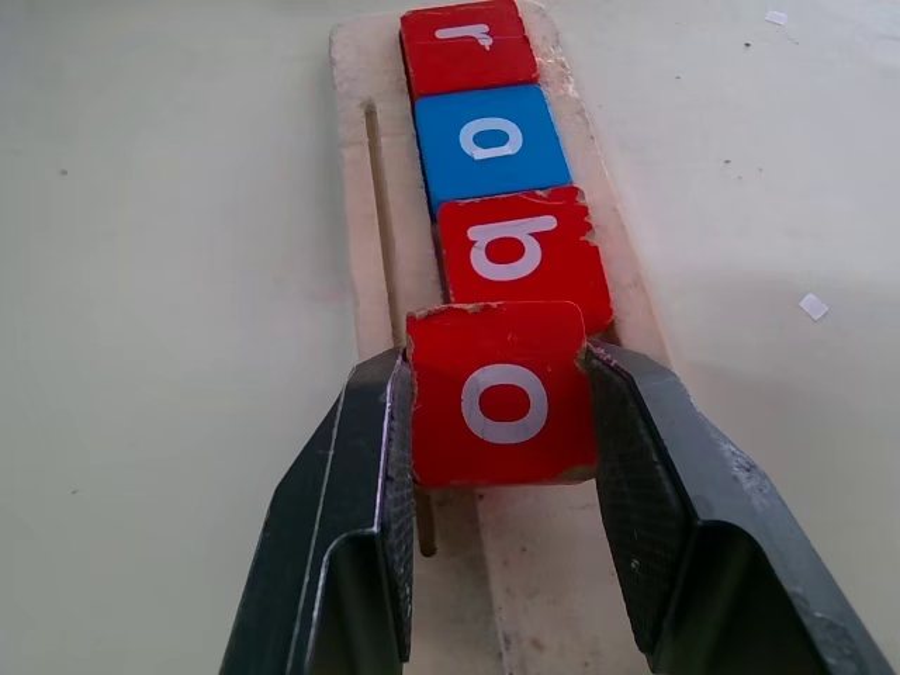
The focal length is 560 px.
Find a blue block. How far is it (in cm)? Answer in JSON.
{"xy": [504, 153], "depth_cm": 12.1}
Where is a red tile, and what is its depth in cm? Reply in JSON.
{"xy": [460, 48], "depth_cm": 13.4}
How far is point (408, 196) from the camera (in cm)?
12.4
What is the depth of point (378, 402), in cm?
7.7
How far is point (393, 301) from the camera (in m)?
0.114
